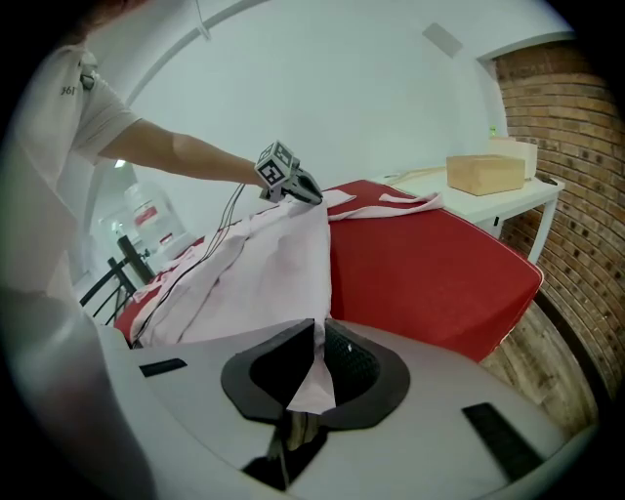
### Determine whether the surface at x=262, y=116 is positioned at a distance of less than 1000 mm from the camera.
yes

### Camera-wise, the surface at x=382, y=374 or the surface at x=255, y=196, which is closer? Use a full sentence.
Comparing how far the surface at x=382, y=374 and the surface at x=255, y=196 are from the camera, the nearer is the surface at x=382, y=374.

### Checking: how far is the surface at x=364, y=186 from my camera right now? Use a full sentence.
The range from the camera to the surface at x=364, y=186 is 592 mm.

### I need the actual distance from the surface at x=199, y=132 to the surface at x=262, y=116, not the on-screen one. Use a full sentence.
In the real scene, the surface at x=199, y=132 and the surface at x=262, y=116 are separated by 405 mm, point to point.

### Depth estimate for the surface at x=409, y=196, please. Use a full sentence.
The camera sees the surface at x=409, y=196 at a depth of 351 mm.

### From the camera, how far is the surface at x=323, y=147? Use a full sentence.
The surface at x=323, y=147 appears at a camera distance of 676 mm.

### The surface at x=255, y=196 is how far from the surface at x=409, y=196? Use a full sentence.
A string stretched from the surface at x=409, y=196 to the surface at x=255, y=196 would measure 777 mm.

